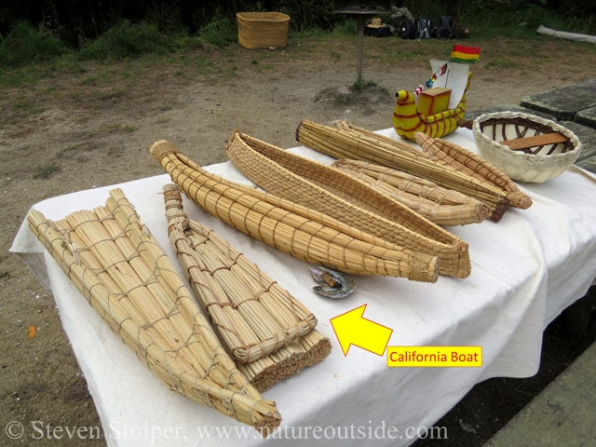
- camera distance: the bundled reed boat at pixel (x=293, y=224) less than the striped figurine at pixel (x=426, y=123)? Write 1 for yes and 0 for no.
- 1
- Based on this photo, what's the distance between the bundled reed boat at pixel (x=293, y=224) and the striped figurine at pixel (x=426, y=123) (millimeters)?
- 691 mm
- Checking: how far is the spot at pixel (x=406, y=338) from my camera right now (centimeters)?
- 103.5 cm
